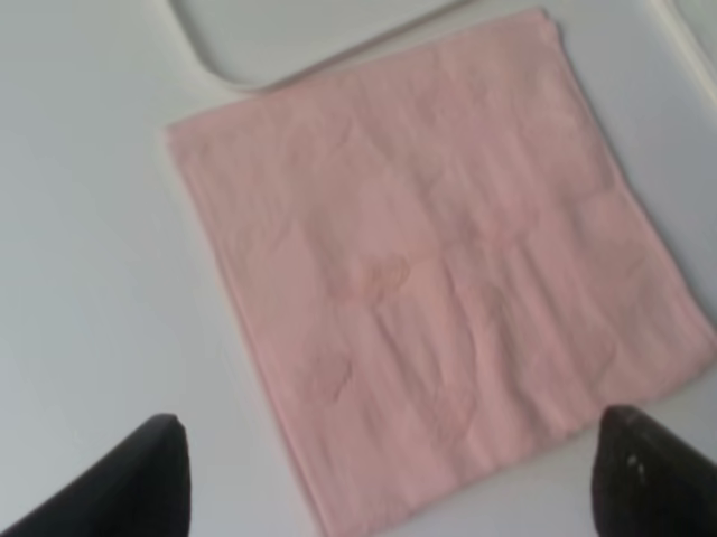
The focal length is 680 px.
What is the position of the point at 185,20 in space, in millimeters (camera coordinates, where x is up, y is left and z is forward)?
(151, 107, 410)

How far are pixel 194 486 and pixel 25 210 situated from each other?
0.579 ft

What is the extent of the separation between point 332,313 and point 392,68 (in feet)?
0.508

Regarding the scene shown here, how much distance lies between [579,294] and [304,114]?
0.189 m

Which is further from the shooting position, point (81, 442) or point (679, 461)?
point (81, 442)

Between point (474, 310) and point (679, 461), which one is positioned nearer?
point (679, 461)

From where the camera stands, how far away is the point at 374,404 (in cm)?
36.2

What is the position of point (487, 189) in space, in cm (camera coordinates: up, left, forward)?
(4.8, -7.2, 39.6)

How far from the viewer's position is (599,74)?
1.408 feet

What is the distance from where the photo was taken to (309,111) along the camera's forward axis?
398 mm

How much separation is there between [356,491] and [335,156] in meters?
0.185

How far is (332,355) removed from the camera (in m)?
0.365

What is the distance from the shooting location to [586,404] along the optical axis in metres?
0.373

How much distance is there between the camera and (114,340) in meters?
0.365

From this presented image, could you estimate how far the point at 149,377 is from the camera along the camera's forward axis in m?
0.361

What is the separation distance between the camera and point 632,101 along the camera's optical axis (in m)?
0.427

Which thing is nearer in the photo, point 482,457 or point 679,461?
point 679,461

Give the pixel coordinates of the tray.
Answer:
(280, 35)
